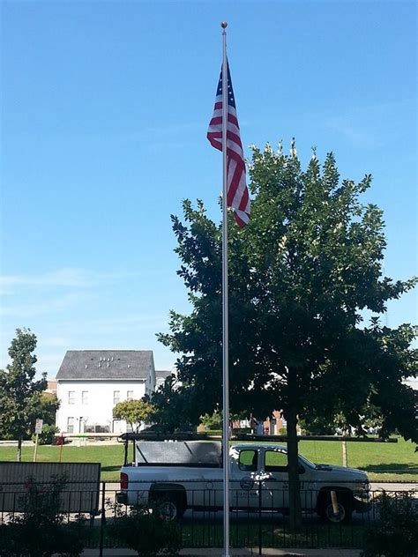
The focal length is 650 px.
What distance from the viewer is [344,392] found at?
12.8 metres

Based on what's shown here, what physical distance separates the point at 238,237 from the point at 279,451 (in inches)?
207

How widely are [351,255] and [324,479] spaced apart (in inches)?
216

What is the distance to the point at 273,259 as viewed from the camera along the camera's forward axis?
13844mm

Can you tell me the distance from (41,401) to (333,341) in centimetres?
1983

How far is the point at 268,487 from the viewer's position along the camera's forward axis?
595 inches

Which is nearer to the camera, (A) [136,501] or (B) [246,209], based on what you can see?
(B) [246,209]

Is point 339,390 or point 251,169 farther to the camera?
point 251,169

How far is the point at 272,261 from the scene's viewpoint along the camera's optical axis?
13797mm

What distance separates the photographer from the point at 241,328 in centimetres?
1342

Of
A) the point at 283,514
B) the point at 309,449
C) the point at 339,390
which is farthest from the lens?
the point at 309,449

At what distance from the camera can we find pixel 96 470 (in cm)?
1521

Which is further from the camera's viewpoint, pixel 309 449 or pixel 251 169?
pixel 309 449

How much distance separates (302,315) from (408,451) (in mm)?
34671

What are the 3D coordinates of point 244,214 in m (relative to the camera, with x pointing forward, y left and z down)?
(10.77, -0.59, -1.05)

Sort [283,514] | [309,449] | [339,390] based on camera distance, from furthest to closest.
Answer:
[309,449] → [283,514] → [339,390]

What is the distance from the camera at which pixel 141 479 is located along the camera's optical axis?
49.8ft

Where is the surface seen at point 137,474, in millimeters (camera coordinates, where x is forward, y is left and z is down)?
(15227, 1674, 4570)

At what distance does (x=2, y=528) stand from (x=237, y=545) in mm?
4586

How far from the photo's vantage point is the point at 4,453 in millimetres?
40594

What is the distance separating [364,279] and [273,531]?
18.4 feet

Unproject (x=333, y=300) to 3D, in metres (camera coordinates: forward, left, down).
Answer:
(13.48, -2.57, 0.45)

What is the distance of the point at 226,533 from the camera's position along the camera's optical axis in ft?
30.6
